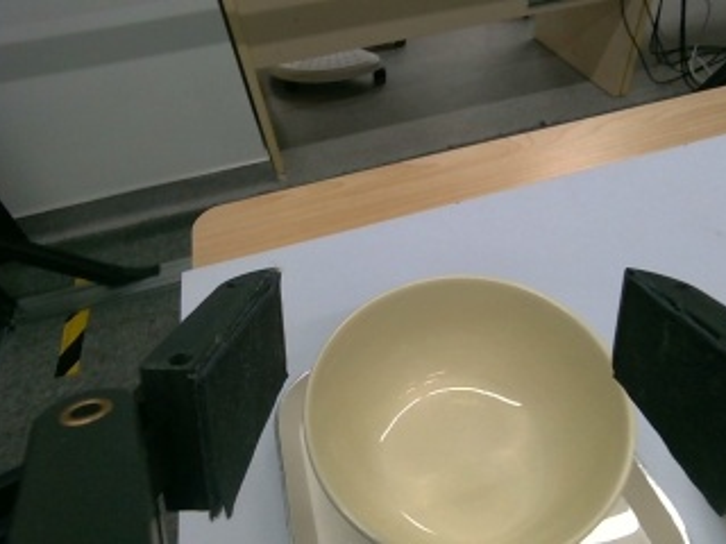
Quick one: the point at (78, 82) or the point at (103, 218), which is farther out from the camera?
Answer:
the point at (103, 218)
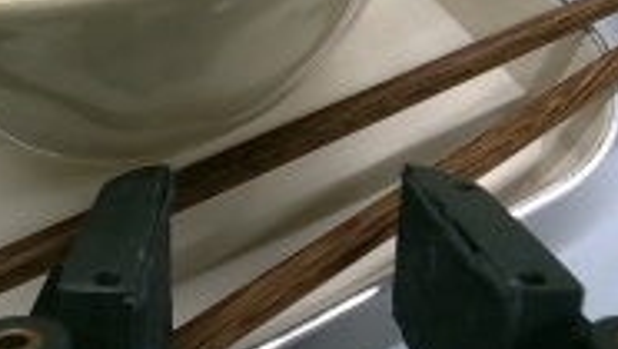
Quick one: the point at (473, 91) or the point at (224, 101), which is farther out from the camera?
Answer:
the point at (473, 91)
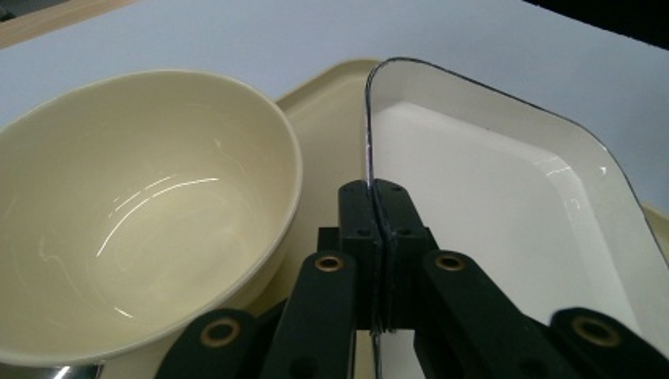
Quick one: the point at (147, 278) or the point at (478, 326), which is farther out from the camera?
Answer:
the point at (147, 278)
